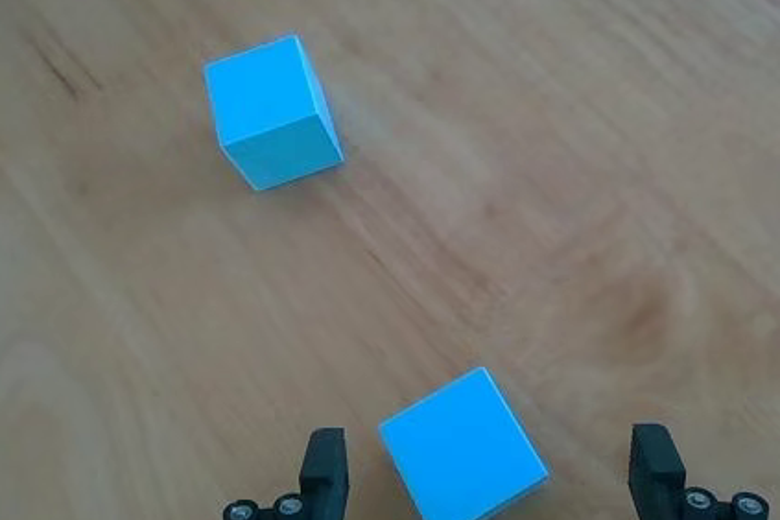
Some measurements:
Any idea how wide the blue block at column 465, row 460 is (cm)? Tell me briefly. The blue block at column 465, row 460 is approximately 2.9 centimetres in width.
